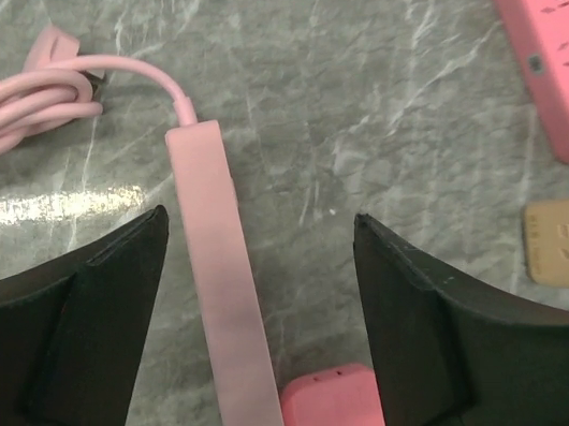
If the gripper were to line up with the pink power strip at (560, 13), would it shift left or right?
In this image, the pink power strip at (560, 13) sits on the gripper's right.
What distance lies between the pink plug at (338, 396) and the tips of the gripper? Use centimetres.
The distance separating the pink plug at (338, 396) from the fingertips is 12 cm.
how far do I still have to push forward to be even with the pink power strip at (560, 13)
Use centimetres.
The forward offset of the pink power strip at (560, 13) from the gripper's fingertips along the gripper's axis is 20 cm.
